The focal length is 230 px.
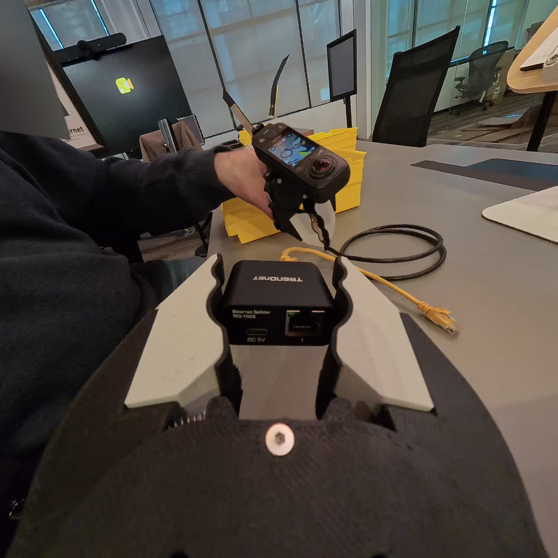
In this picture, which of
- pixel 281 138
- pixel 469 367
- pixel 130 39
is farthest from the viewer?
pixel 130 39

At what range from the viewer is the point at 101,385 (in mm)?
64

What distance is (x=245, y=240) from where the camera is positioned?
1.565ft

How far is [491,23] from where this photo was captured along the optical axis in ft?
13.419

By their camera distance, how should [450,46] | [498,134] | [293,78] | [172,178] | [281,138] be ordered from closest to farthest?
[281,138]
[172,178]
[450,46]
[498,134]
[293,78]

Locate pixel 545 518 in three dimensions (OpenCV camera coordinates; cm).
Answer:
(14.1, 12.7, 12.4)

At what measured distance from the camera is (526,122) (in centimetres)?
288.4

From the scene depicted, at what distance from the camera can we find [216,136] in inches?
176.67

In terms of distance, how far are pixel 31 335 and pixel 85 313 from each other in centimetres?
4.6

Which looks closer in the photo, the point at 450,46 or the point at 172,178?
the point at 172,178

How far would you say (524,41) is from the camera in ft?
13.354

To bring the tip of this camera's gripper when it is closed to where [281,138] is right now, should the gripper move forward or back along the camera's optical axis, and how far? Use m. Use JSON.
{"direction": "forward", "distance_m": 0.092}

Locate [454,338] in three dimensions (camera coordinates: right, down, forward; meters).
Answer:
(0.162, 0.055, 0.217)

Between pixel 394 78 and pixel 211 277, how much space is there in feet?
5.760

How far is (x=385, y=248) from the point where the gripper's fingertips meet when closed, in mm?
263

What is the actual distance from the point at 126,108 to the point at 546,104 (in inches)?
157.01

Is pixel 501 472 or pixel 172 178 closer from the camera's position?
pixel 501 472

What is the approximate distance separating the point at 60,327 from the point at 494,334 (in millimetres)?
387

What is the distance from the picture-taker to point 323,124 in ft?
15.376

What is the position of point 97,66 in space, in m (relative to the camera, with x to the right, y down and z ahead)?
(-2.132, -2.494, 2.754)

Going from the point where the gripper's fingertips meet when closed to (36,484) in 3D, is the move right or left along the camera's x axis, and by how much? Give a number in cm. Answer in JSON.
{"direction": "left", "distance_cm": 4.9}

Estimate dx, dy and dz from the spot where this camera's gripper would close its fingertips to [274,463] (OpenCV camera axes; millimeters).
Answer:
(-1, 51, -106)

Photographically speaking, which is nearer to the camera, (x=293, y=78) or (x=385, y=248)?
(x=385, y=248)

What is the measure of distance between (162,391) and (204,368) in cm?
1.2

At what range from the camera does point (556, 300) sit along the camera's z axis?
22.2 cm

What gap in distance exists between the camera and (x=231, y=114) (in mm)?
4411

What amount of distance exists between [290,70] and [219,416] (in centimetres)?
569.8
